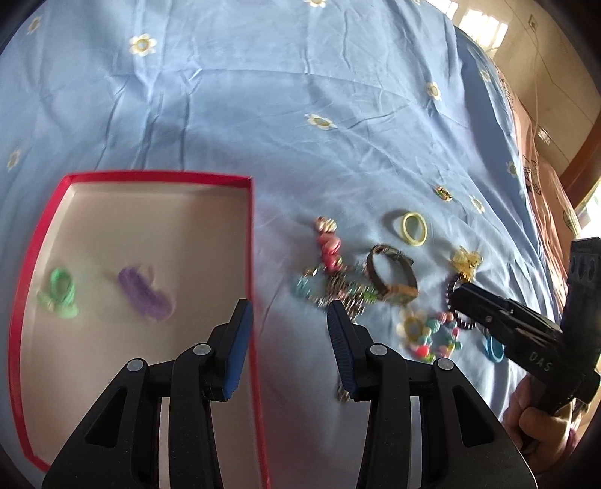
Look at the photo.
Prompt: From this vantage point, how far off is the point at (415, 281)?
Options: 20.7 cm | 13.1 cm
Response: 20.7 cm

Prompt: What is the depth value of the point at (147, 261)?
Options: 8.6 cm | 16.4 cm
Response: 16.4 cm

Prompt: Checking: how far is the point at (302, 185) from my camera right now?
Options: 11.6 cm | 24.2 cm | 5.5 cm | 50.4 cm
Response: 24.2 cm

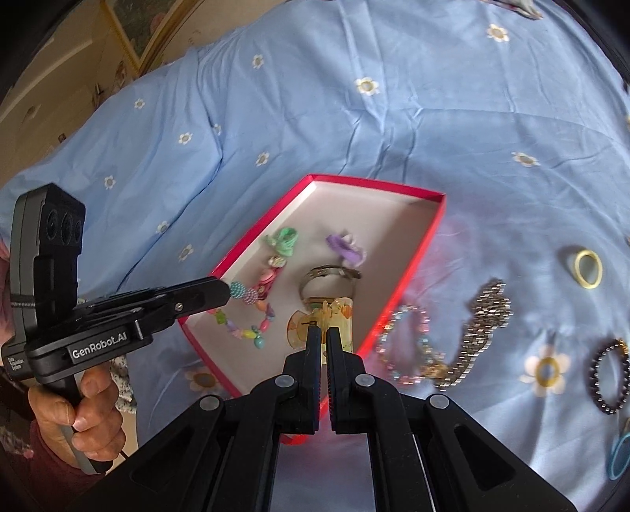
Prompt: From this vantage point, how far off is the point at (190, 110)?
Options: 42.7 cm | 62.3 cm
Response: 62.3 cm

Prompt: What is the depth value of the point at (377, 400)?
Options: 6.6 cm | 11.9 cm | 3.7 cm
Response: 6.6 cm

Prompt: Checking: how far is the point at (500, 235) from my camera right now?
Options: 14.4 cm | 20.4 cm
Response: 20.4 cm

